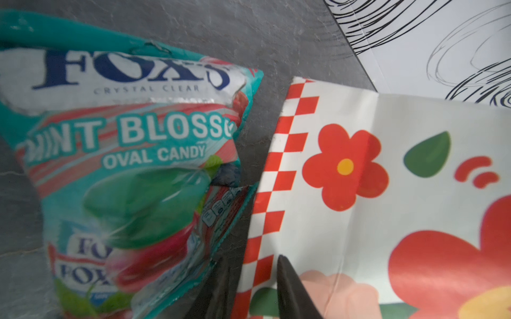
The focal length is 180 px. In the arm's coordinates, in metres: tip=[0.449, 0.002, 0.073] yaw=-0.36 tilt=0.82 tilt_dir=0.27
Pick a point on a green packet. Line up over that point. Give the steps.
Green packet: at (125, 112)
Going straight down, the gripper lands at: (254, 262)
Gap right in the picture ≈ -0.054 m
Gap up in the picture ≈ 0.069 m
Picture right, in the arm's axes = (cos(yaw), sin(yaw)) = (cos(-0.36), sin(-0.36)) = (0.936, -0.352)
Picture up, in the arm's axes = (-sin(yaw), cos(yaw)) = (0.352, 0.936)
Move = gap right × picture right + gap up × picture up = -0.054 × (0.936, -0.352) + 0.069 × (0.352, 0.936) = (-0.026, 0.084) m
New position = tip + move = (0.449, 0.002) + (-0.026, 0.084) = (0.423, 0.086) m
Length of the move = √((-0.026)² + 0.084²) = 0.088 m
Lined up already (within 0.02 m)? 0.088 ≥ 0.02, so no
